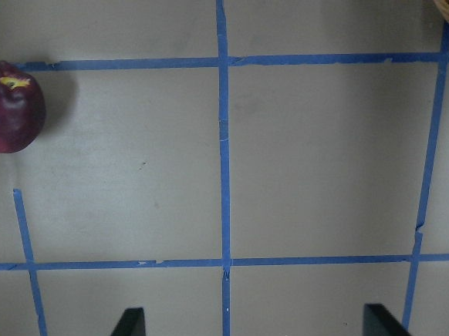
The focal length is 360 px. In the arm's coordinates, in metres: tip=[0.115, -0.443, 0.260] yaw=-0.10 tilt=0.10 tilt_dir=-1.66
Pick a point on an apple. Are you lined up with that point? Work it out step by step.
Apple: pixel (10, 96)
Where the gripper would land: (235, 186)
Error right in the image ~ -0.215 m
Error up in the image ~ 0.106 m
Image right, in the arm's axes = (cos(yaw), sin(yaw)) = (cos(-0.10), sin(-0.10)) = (0.995, -0.100)
Image up, in the arm's axes = (-sin(yaw), cos(yaw)) = (0.100, 0.995)
Move = error right * image right + error up * image up = -0.215 * (0.995, -0.100) + 0.106 * (0.100, 0.995) = (-0.203, 0.127) m
Target = tip + move = (0.115, -0.443) + (-0.203, 0.127) = (-0.088, -0.316) m
Length of the move = sqrt((-0.203)**2 + 0.127**2) = 0.239 m
Lined up (within 0.02 m)? 0.239 >= 0.02, so no
